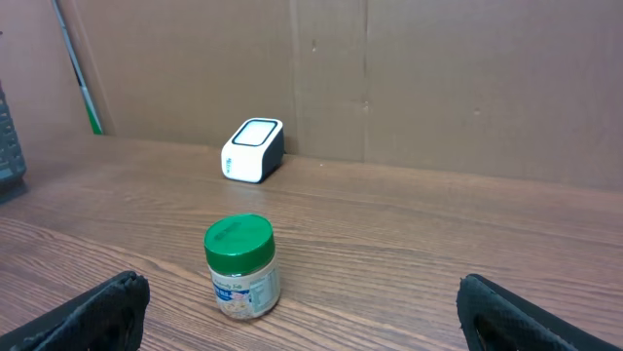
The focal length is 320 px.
Operator: Okay, how far behind pixel <66, 307> does pixel <217, 19> sit?
Robot: 23.3 inches
Operator: How far back from the lens is pixel <331, 156>?
Robot: 26.6 inches
Operator: Is pixel <129, 146> more in the foreground than pixel <575, 53>? Return a boolean.
Robot: False
Operator: what depth is pixel <53, 258> at
Robot: 16.3 inches
Operator: What's the camera depth reading for pixel <384, 132>?
Robot: 24.0 inches
